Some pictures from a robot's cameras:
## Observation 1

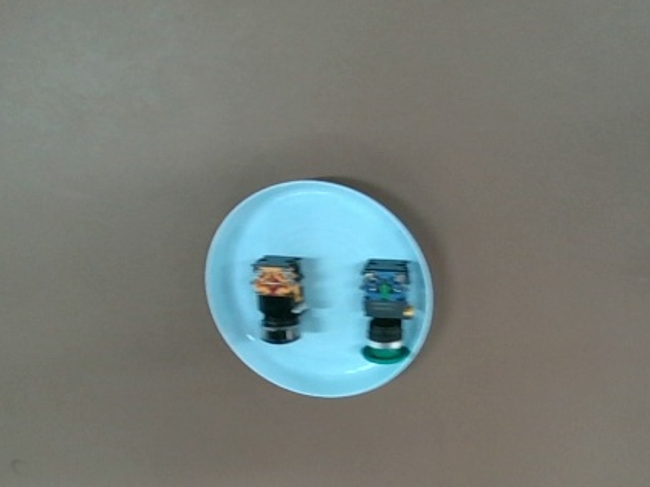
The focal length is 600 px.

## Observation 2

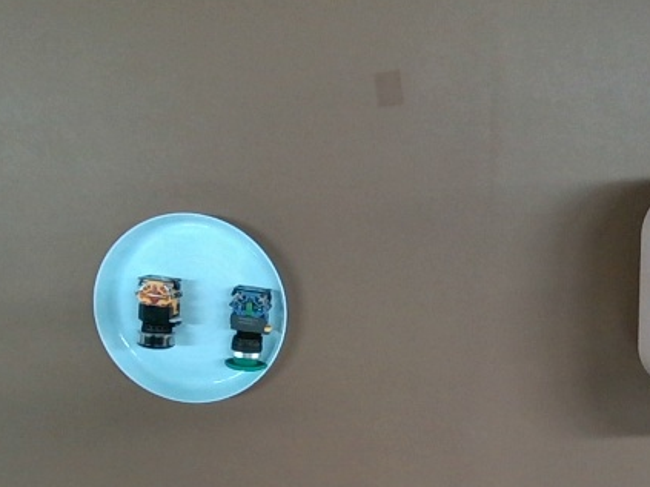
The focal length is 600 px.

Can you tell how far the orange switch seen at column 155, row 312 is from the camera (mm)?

approximately 553 mm

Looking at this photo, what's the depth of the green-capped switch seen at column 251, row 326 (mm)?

approximately 556 mm

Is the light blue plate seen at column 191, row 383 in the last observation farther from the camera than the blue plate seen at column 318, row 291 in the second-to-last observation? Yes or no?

yes

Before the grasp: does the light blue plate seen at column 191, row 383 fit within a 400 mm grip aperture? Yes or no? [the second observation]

yes

